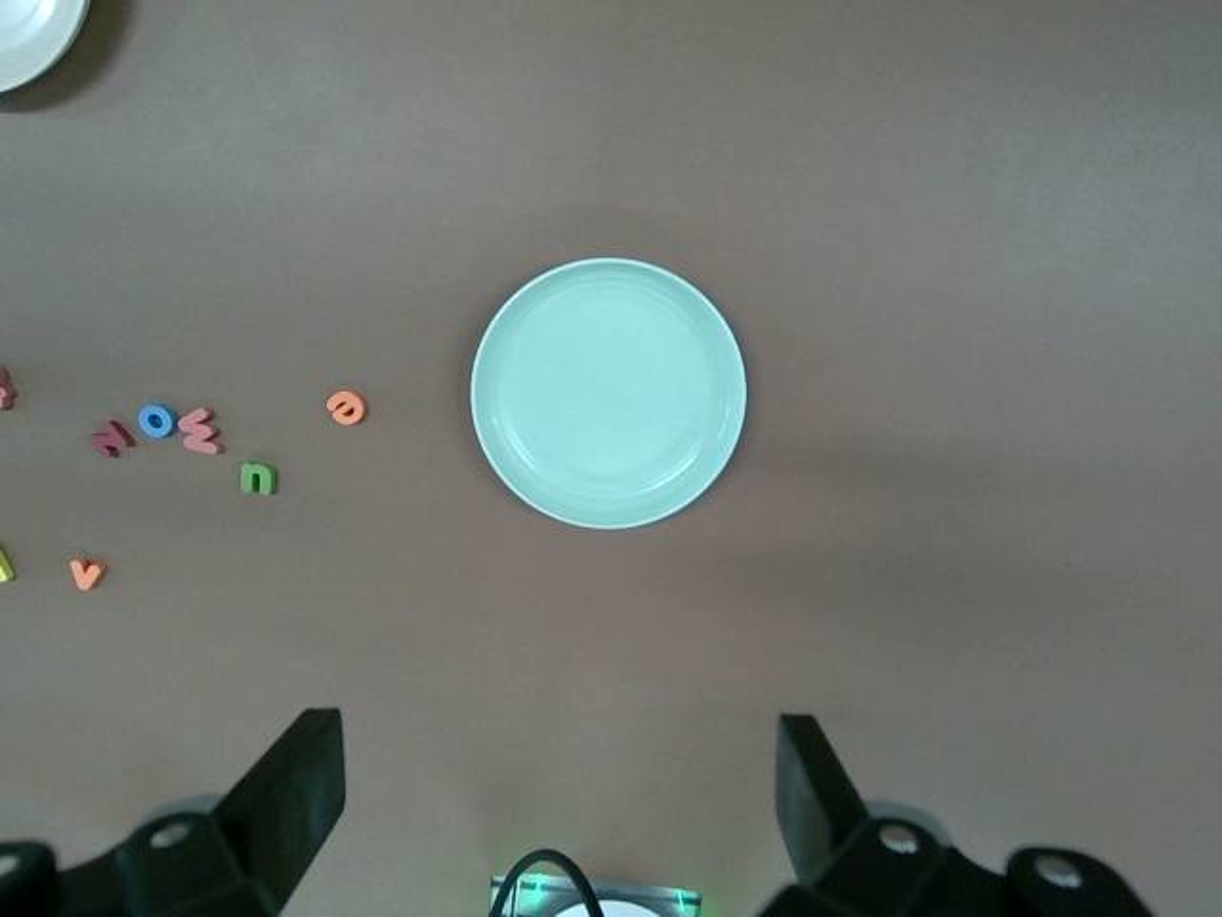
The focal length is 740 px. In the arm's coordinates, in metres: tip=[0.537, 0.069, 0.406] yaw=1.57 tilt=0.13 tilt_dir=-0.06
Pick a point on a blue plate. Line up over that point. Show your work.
Blue plate: pixel (608, 381)
Going straight down, the gripper lands at: (600, 409)
Gap right in the picture ≈ 0.007 m
Gap up in the picture ≈ 0.022 m
Picture right, in the arm's axes = (cos(yaw), sin(yaw)) = (cos(1.57), sin(1.57)) = (0.001, 1.000)
Picture up, in the arm's axes = (-sin(yaw), cos(yaw)) = (-1.000, 0.001)
Move = gap right × picture right + gap up × picture up = 0.007 × (0.001, 1.000) + 0.022 × (-1.000, 0.001) = (-0.022, 0.007) m
New position = tip + move = (0.537, 0.069) + (-0.022, 0.007) = (0.515, 0.076) m
Length of the move = √((-0.022)² + 0.007²) = 0.023 m
Lined up before the move (within 0.02 m)? 0.023 ≥ 0.02, so no
